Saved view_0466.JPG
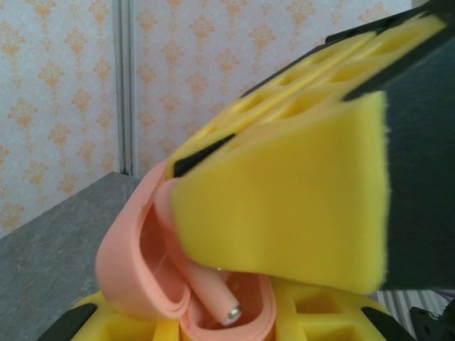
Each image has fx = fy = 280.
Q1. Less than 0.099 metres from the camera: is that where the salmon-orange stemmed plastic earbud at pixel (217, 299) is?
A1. Yep

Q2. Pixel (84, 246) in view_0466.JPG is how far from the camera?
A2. Roughly 0.537 metres from the viewpoint.

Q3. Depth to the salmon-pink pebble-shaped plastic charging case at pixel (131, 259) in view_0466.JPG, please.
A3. Depth: 0.048 metres.

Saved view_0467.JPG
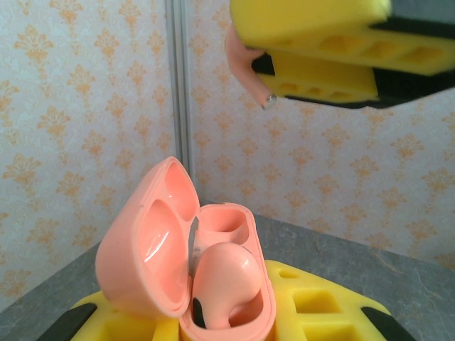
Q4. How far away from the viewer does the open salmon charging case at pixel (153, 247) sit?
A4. 0.064 metres or so.

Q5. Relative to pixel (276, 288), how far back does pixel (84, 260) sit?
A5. Approximately 0.507 metres.

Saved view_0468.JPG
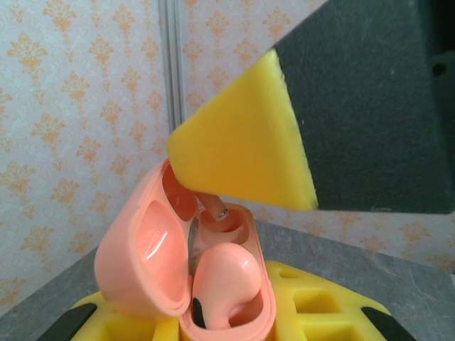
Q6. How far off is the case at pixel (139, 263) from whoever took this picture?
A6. Somewhere near 0.048 metres.

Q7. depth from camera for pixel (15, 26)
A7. Roughly 0.413 metres.

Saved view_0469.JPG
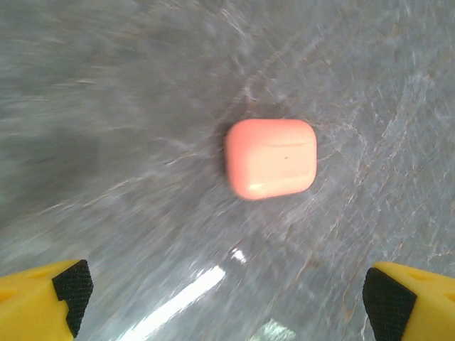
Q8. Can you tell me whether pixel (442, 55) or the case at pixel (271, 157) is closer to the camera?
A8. The case at pixel (271, 157) is the nearer one.

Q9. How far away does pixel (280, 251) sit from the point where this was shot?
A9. Close to 0.185 metres.

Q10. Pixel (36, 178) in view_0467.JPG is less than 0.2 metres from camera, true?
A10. Nope

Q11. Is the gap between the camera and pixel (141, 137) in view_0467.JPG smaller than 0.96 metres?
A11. Yep

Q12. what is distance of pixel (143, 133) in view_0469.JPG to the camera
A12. Depth: 0.138 metres.

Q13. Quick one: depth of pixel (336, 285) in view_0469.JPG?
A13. I'd estimate 0.215 metres.

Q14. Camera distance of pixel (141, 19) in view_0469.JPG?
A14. That's 0.135 metres.

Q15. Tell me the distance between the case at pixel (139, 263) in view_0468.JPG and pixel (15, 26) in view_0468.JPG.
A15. Roughly 0.524 metres in a straight line.

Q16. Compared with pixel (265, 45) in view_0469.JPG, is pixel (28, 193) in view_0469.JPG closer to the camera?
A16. Yep

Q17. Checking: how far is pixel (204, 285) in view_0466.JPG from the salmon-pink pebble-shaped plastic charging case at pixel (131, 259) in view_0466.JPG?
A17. Somewhere around 0.022 metres.

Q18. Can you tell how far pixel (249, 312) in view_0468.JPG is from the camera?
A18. The camera is 0.060 metres from pixel (249, 312) in view_0468.JPG.

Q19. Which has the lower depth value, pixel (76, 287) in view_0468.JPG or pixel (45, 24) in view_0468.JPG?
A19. Pixel (45, 24) in view_0468.JPG is the nearer one.

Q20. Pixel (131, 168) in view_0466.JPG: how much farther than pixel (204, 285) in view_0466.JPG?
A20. About 0.775 metres further away.

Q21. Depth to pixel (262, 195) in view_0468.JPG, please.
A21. That's 0.064 metres.

